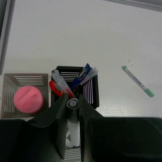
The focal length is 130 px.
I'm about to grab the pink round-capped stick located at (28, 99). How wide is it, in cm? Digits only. 4.2
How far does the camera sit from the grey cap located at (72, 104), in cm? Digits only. 12.4
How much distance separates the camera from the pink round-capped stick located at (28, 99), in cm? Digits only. 19.2
